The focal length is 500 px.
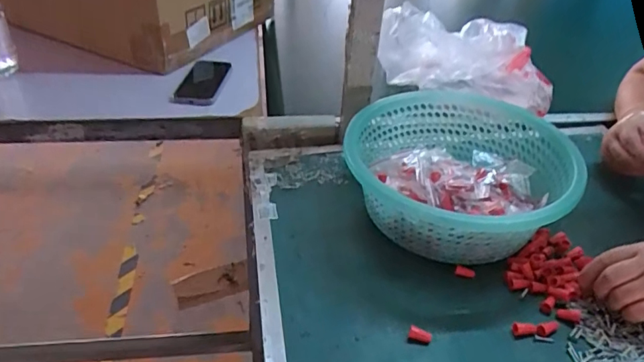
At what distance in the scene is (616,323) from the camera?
523mm

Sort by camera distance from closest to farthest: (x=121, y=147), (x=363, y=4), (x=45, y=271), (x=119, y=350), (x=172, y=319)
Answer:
(x=363, y=4)
(x=119, y=350)
(x=172, y=319)
(x=45, y=271)
(x=121, y=147)

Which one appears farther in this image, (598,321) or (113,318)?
(113,318)

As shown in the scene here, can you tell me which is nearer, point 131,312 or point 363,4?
point 363,4

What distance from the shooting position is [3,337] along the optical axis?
1.329 metres

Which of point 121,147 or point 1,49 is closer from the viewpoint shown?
point 1,49

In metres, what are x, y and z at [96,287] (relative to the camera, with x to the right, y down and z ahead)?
(-0.670, 0.316, 1.487)

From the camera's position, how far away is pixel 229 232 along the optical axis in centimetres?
162.8

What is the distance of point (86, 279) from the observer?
1.530 meters

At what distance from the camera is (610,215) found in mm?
670

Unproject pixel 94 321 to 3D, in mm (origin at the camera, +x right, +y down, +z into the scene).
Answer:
(-636, 394, 1404)

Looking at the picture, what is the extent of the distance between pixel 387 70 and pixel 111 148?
53.54 inches

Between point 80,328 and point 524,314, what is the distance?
1264mm

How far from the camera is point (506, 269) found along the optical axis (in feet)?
1.891

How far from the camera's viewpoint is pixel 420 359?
19.31 inches

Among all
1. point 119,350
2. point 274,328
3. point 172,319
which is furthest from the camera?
point 172,319

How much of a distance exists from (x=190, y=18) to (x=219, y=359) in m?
0.794

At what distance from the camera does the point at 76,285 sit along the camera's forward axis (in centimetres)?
150.2

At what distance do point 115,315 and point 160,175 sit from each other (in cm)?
67.5

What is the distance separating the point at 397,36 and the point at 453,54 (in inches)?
5.87

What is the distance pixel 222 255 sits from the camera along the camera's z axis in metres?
1.552

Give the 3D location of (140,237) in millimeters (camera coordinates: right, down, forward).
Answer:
(-603, 188, 1664)

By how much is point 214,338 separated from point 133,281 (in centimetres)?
40.4
